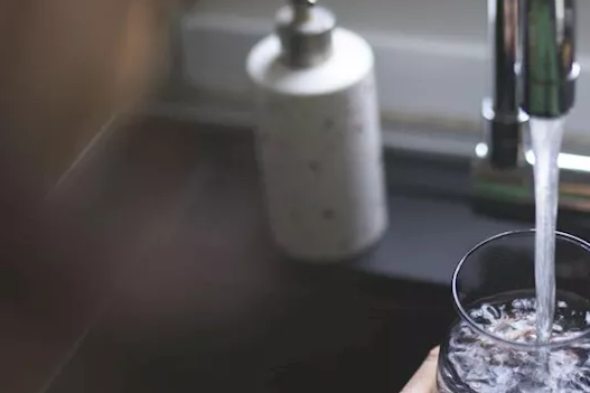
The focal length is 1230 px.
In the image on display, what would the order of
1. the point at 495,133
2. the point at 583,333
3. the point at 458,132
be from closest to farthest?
the point at 583,333
the point at 495,133
the point at 458,132

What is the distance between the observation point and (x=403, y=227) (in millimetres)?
1004

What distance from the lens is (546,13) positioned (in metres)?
0.58

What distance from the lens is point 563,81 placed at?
1.95 ft

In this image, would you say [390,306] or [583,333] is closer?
[583,333]

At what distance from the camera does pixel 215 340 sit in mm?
980

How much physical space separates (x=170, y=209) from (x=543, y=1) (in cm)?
53

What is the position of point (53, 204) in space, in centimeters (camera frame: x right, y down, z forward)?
(-18, 1, 95)

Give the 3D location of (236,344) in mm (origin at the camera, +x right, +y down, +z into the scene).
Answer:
(-45, 116, 981)

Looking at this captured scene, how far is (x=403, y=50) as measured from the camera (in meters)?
1.07

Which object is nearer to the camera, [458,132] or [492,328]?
[492,328]

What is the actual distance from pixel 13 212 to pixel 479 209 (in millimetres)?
356

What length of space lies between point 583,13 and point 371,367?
1.25 ft

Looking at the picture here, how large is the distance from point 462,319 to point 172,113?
0.49 metres

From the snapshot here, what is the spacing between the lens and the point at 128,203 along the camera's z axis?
1036mm

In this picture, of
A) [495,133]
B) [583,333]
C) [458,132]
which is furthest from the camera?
[458,132]

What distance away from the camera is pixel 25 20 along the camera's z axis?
866mm

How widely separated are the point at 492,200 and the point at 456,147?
0.12m

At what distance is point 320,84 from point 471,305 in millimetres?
199

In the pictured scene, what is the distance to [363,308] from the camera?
960 millimetres

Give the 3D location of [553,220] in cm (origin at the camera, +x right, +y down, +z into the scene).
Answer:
(15, 1, 69)

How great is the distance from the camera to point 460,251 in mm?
973

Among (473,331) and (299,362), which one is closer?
(473,331)
